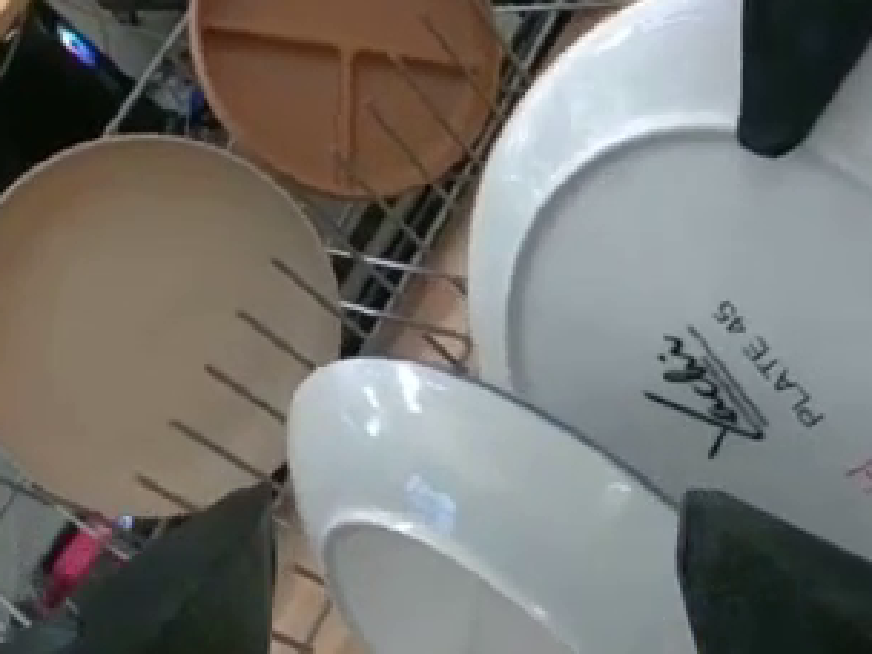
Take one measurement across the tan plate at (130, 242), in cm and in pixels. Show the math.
Real size ≈ 19.2 cm
Opposite edges: (55, 491), (228, 154)
Apparent size = √((228 − 55)² + (491 − 154)²) = 379 px
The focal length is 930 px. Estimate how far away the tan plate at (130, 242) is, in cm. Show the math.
Depth = focal length × real size ÷ apparent size = 930 × 19.2 ÷ 379 = 47.1 cm
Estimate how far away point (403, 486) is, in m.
0.230
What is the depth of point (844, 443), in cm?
20.8
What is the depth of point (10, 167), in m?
2.227
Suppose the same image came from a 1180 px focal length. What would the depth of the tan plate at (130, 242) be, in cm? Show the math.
Depth = focal length × real size ÷ apparent size = 1180 × 19.2 ÷ 379 = 59.8 cm
